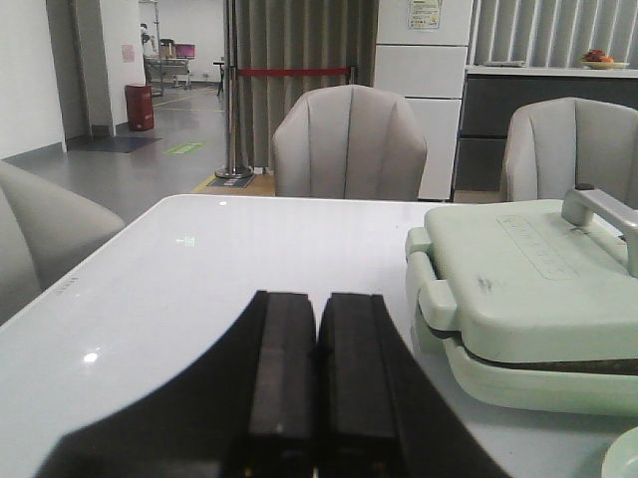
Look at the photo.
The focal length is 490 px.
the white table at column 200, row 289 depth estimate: 22.8 in.
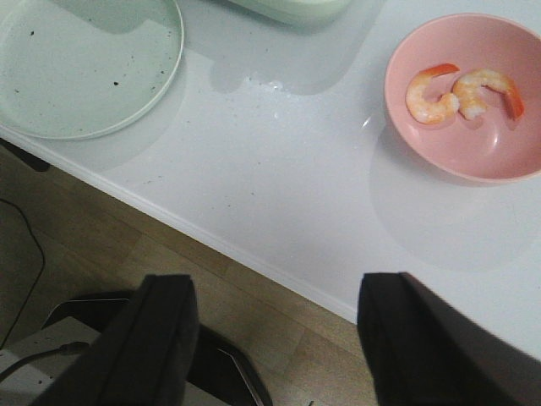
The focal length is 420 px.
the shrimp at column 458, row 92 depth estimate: 13.4 in.
